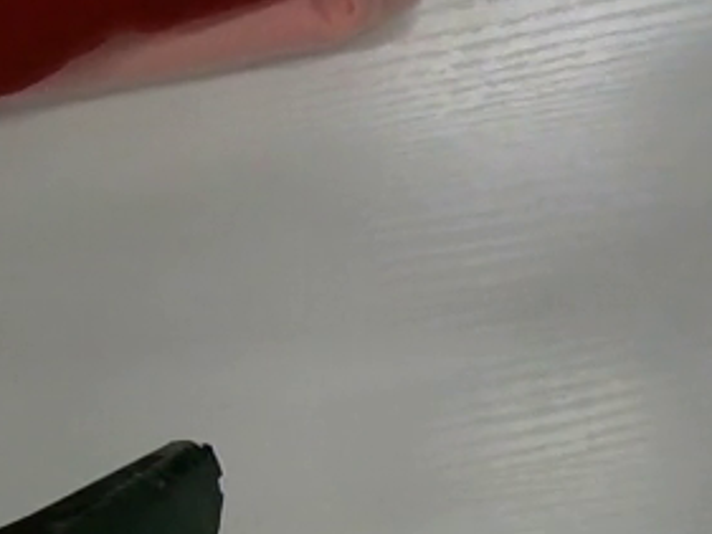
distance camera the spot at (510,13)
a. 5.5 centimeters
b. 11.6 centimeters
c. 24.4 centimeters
c
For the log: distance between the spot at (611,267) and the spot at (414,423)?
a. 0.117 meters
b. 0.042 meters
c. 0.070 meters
c
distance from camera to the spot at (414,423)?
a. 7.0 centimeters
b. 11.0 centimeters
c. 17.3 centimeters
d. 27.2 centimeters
d
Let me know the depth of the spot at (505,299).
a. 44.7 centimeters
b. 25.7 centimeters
b
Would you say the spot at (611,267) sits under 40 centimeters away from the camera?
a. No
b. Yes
b
